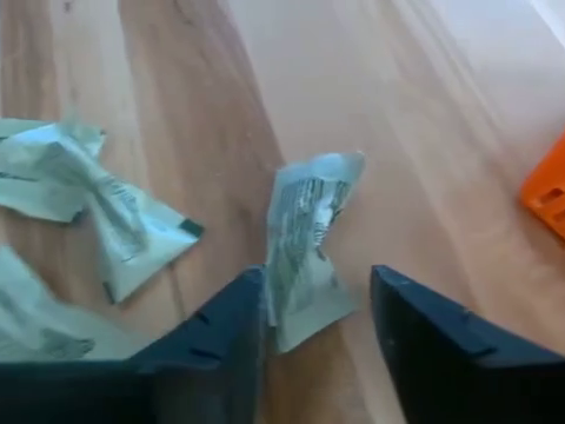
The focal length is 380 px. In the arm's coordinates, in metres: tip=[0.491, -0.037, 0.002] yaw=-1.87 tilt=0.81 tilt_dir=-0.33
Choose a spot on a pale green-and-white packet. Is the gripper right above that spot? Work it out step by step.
Pale green-and-white packet: pixel (308, 296)
Going straight down, the gripper lands at: (322, 278)
Offset right in the image ≈ -0.004 m
Offset up in the image ≈ -0.005 m
Image right, in the arm's axes = (cos(yaw), sin(yaw)) = (cos(-1.87), sin(-1.87)) = (-0.295, -0.956)
Image up, in the arm's axes = (-sin(yaw), cos(yaw)) = (0.956, -0.295)
Move = offset right × image right + offset up × image up = -0.004 × (-0.295, -0.956) + (-0.005) × (0.956, -0.295) = (-0.004, 0.005) m
Goal = tip + move = (0.491, -0.037) + (-0.004, 0.005) = (0.487, -0.032) m
Distance to move = √((-0.004)² + 0.005²) = 0.006 m
Lined up (within 0.02 m)? 0.006 < 0.02, so yes
